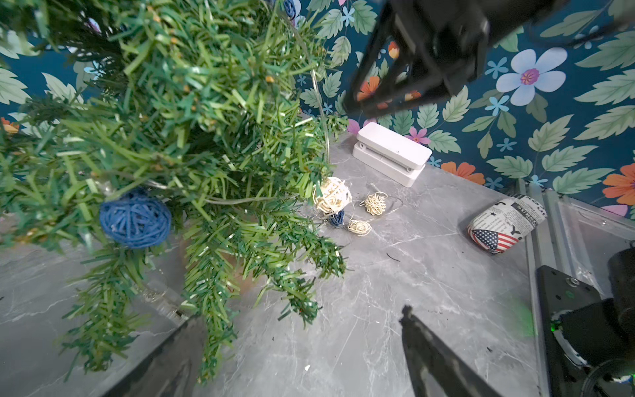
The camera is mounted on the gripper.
The side-to-side move that centers the gripper on the blue ball near (135, 218) is 3 inches left.
Measured against the claw, the newsprint-and-flag patterned roll lies right.
For pointing at the blue ball near (135, 218), the required shift in the wrist image is up.
